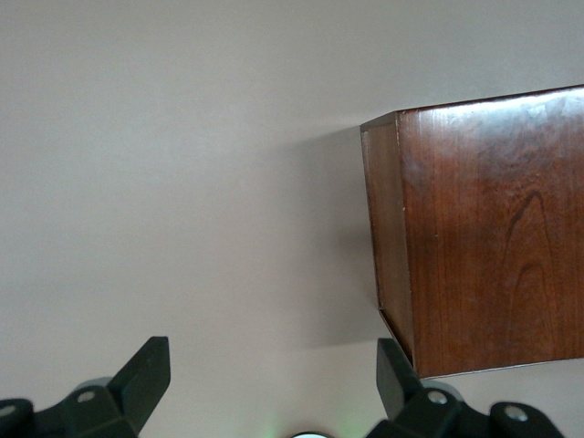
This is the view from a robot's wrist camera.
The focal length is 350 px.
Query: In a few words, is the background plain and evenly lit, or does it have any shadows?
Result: Soft shadows are visible
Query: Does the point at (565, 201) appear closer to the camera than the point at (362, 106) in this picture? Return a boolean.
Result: true
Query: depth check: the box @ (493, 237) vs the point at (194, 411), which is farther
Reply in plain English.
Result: The point at (194, 411).
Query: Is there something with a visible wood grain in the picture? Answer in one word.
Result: Yes
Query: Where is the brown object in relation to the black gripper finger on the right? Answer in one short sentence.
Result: The brown object is above the right gripper finger.
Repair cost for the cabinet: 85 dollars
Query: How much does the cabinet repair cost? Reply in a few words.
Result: 85 dollars
